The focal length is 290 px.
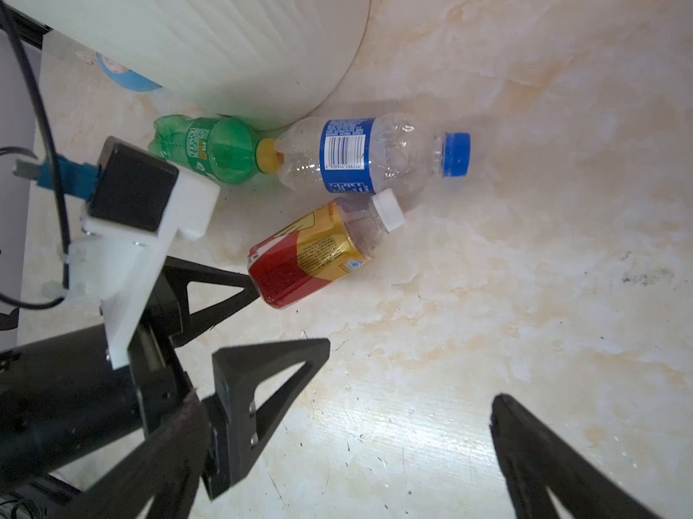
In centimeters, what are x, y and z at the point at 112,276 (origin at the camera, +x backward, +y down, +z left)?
(-13.7, 0.7, 10.9)

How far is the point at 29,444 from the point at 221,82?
0.760 ft

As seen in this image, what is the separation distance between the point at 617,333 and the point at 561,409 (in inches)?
2.45

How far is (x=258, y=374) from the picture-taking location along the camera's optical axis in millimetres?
144

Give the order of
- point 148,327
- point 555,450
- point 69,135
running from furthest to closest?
1. point 69,135
2. point 148,327
3. point 555,450

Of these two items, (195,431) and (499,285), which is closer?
(195,431)

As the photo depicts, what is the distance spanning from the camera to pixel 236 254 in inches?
13.07

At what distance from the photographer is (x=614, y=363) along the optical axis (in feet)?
0.65

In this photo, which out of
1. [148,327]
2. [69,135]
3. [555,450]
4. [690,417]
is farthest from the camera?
[69,135]

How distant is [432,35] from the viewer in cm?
25.3

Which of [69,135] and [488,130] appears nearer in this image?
[488,130]

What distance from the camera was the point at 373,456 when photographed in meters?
0.26

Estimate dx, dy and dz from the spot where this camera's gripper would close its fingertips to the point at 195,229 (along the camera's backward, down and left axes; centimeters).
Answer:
(-4.7, -6.0, 7.4)

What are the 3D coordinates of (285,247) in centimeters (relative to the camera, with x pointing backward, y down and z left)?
(-23.4, -1.0, 4.9)

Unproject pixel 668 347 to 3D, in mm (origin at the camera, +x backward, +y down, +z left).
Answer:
(-189, 53, -207)

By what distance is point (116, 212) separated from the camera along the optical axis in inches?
4.84

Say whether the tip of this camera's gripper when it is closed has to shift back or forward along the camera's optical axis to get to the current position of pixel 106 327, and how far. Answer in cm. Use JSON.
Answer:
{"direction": "forward", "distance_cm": 4.3}

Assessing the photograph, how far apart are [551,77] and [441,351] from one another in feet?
0.72

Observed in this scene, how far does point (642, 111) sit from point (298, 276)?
268 mm

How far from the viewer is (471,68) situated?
9.42 inches

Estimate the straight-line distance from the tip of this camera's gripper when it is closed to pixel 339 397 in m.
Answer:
0.20

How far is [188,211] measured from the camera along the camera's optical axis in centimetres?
13.9

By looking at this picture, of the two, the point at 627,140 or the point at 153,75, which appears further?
the point at 153,75

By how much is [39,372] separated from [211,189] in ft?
0.35

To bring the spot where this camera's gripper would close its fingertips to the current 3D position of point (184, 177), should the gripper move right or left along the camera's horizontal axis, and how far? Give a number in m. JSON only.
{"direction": "left", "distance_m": 0.074}

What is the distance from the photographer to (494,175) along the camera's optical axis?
23.1cm

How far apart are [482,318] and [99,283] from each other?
24.3cm
